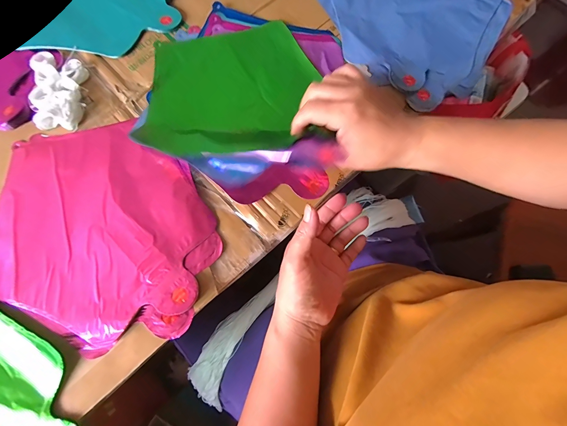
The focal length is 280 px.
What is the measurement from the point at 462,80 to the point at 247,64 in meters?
0.28

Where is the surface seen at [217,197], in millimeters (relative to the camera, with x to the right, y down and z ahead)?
(-74, -17, 315)

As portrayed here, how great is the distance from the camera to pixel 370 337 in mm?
267

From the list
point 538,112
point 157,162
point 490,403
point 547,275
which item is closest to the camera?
point 490,403

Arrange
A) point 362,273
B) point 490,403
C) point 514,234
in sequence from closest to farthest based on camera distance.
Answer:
point 490,403 < point 362,273 < point 514,234

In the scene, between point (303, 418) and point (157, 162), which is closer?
point (303, 418)

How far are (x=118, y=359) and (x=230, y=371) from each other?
0.20 metres

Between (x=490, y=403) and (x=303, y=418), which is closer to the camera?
(x=490, y=403)

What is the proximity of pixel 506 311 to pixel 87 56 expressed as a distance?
0.51 m

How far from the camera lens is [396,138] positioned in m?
0.26

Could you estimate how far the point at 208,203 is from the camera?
1.025 ft

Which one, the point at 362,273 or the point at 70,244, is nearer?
the point at 70,244

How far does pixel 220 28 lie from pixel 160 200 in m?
0.24

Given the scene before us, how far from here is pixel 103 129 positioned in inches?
13.05

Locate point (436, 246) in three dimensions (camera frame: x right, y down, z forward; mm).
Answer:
(521, 116, 958)

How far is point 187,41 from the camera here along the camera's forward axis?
0.36 m

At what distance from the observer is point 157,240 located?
0.956 feet

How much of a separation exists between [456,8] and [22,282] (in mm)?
618

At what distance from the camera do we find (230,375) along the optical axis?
16.74 inches

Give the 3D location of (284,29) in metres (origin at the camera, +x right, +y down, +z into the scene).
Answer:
(0.001, -0.237, 0.364)

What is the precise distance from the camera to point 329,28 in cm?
37.4

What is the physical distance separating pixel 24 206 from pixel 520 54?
3.108 ft

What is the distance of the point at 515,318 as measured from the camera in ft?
0.57
